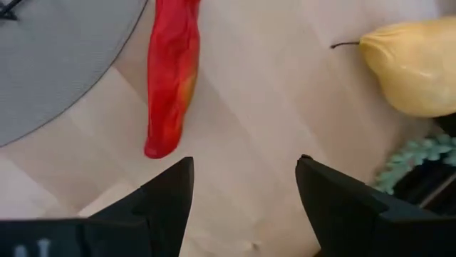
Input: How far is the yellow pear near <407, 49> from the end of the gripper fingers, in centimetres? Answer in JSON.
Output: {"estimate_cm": 15.9}
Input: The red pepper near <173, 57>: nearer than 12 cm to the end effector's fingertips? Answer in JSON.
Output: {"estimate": true}
